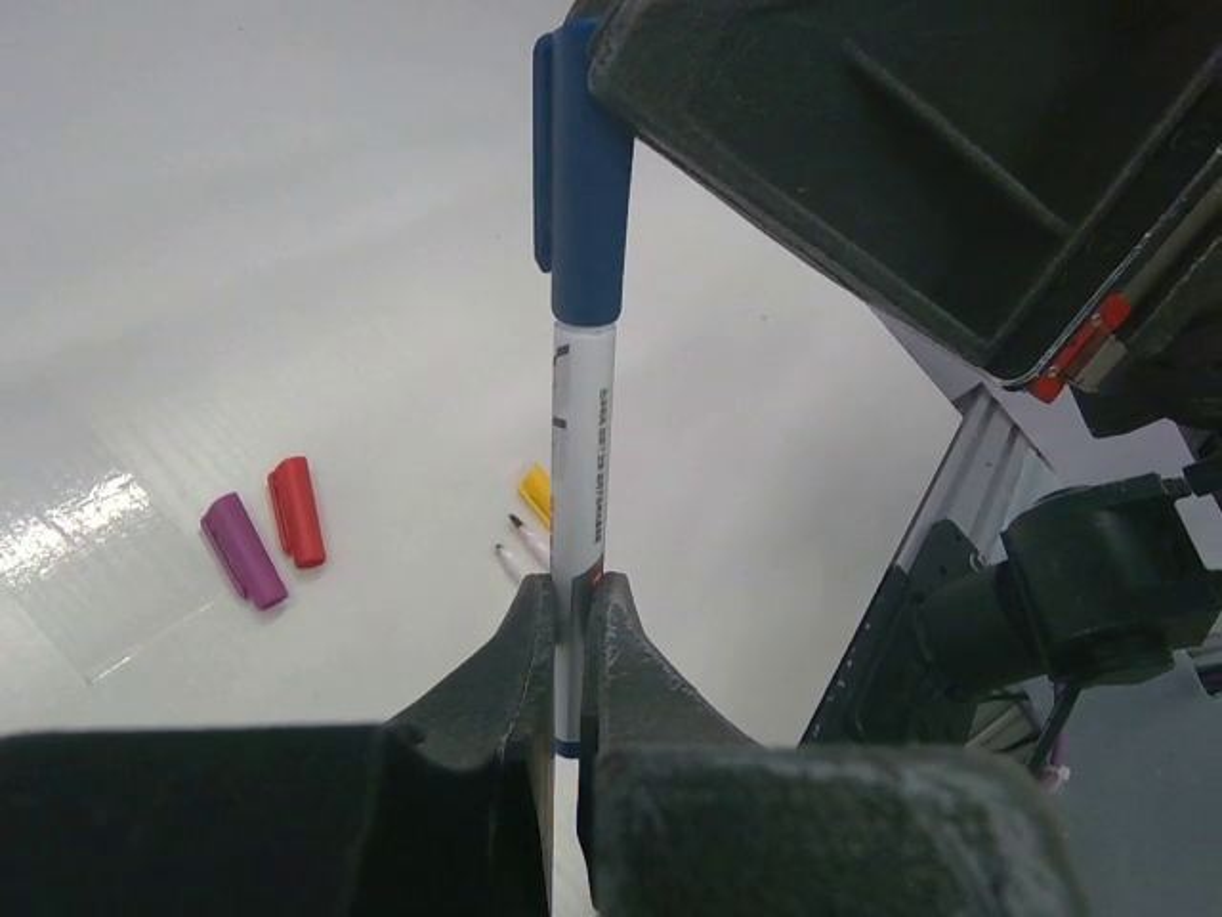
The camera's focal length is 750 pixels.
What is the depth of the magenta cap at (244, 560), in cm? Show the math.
Real size: about 4.1 cm
Endpoints: (215, 502), (268, 606)
Size in the image = sqrt((268 - 215)^2 + (606 - 502)^2) = 117 px
Depth = focal length * real size / size in the image = 750 * 4.1 / 117 = 26.3 cm
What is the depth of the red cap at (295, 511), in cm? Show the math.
Real size: about 4.1 cm
Endpoints: (285, 458), (306, 565)
Size in the image = sqrt((306 - 285)^2 + (565 - 458)^2) = 109 px
Depth = focal length * real size / size in the image = 750 * 4.1 / 109 = 28.2 cm
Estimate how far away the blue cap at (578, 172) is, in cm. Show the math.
Real size: about 1.3 cm
Endpoints: (535, 172), (631, 172)
Size in the image = 631 - 535 = 96 px
Depth = focal length * real size / size in the image = 750 * 1.3 / 96 = 10.2 cm
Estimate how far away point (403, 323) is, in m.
0.346
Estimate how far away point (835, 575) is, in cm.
43.1
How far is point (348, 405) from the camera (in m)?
0.310
